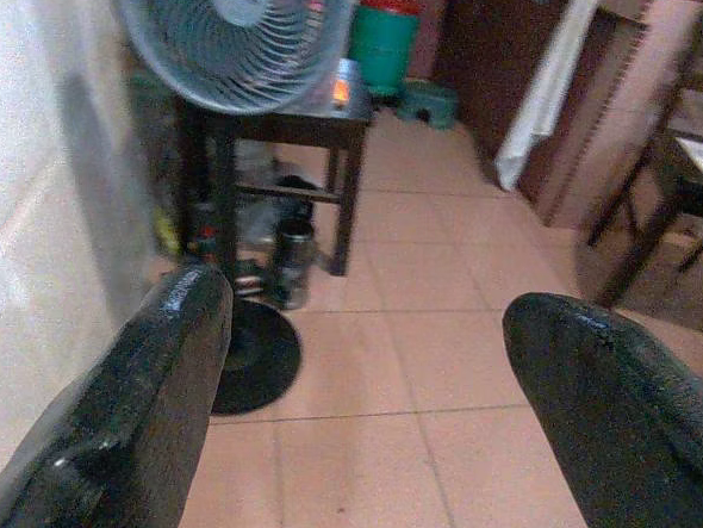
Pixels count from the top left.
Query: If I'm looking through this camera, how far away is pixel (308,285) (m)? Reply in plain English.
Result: Pixel (308,285) sits 1.151 m from the camera.
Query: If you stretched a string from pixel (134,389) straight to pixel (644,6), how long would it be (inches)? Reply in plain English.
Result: The distance separating pixel (134,389) and pixel (644,6) is roughly 58.5 in.
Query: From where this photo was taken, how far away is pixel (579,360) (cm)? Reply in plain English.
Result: From where the picture was taken, pixel (579,360) is about 7.9 cm away.
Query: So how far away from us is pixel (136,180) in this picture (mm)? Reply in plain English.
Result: The z-distance from the camera to pixel (136,180) is 929 mm.
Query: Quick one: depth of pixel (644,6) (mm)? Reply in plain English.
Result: In this image, the depth of pixel (644,6) is roughly 1186 mm.
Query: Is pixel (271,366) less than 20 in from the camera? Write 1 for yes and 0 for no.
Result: 0
